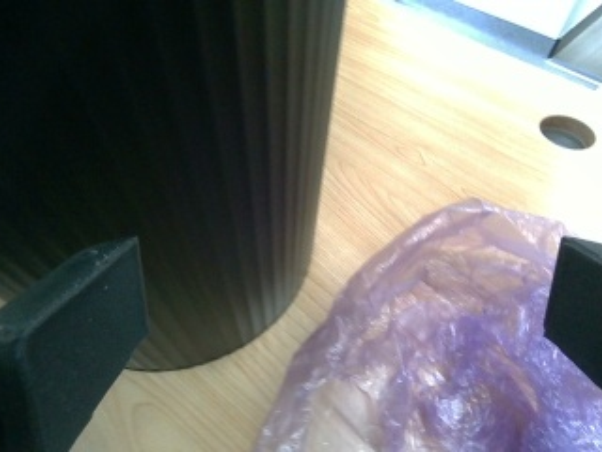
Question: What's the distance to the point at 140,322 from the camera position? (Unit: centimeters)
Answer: 8.6 centimeters

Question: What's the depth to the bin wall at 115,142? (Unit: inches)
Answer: 4.2 inches

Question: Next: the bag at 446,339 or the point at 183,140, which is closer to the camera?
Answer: the point at 183,140

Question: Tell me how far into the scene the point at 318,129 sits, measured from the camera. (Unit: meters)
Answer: 0.166 meters

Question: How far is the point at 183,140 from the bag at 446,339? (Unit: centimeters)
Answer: 20.8 centimeters

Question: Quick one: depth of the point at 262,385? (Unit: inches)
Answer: 9.8 inches

